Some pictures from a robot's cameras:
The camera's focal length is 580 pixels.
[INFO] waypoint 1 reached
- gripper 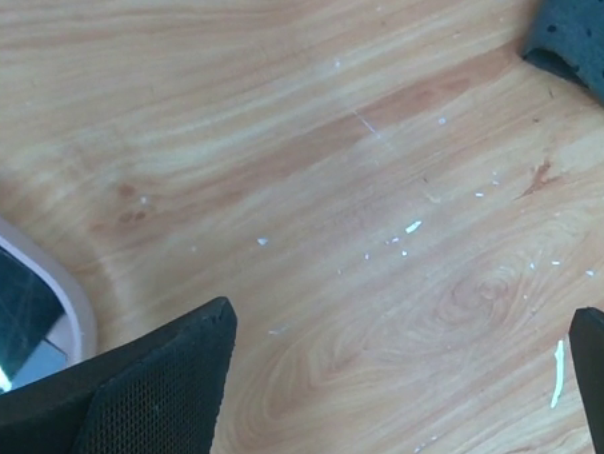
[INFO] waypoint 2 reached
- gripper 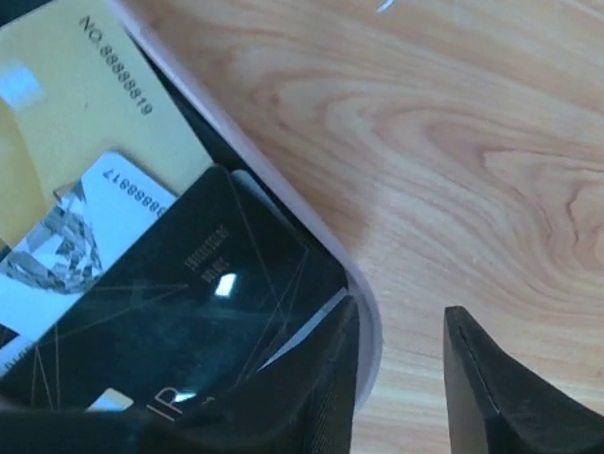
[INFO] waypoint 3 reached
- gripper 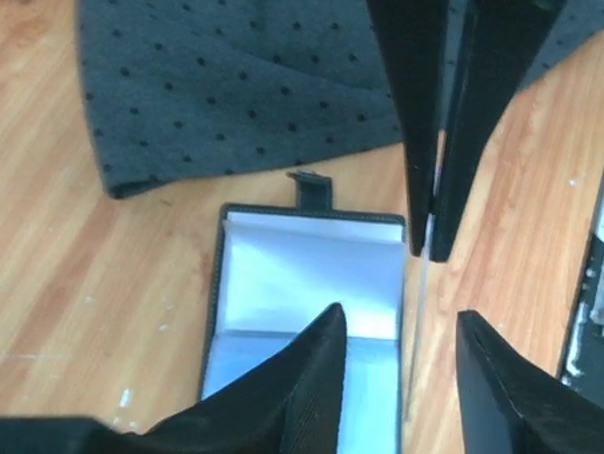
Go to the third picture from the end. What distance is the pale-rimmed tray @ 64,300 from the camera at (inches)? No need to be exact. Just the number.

8

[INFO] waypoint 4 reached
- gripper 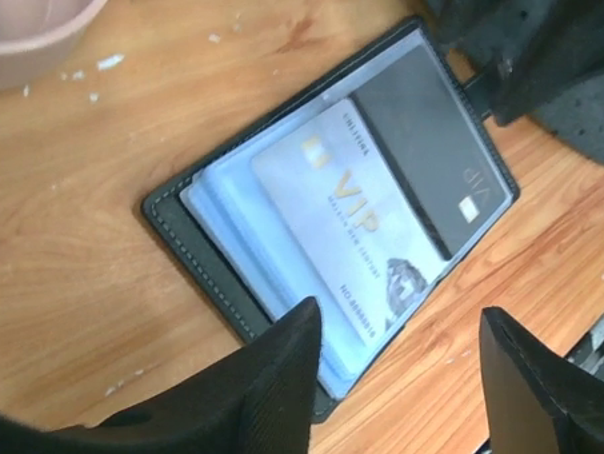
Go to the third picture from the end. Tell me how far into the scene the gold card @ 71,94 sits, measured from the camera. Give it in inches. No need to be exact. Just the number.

6

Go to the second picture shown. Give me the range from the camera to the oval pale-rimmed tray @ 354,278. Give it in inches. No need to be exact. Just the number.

7

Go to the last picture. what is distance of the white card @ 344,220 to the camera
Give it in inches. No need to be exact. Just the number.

9

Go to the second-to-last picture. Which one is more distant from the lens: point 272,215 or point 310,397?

point 272,215

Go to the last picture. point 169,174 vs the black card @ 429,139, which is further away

black card @ 429,139

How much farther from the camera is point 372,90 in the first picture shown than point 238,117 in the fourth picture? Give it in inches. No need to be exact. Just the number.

2

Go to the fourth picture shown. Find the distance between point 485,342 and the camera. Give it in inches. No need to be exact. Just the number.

5

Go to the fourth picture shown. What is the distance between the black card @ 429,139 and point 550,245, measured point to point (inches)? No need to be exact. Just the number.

4

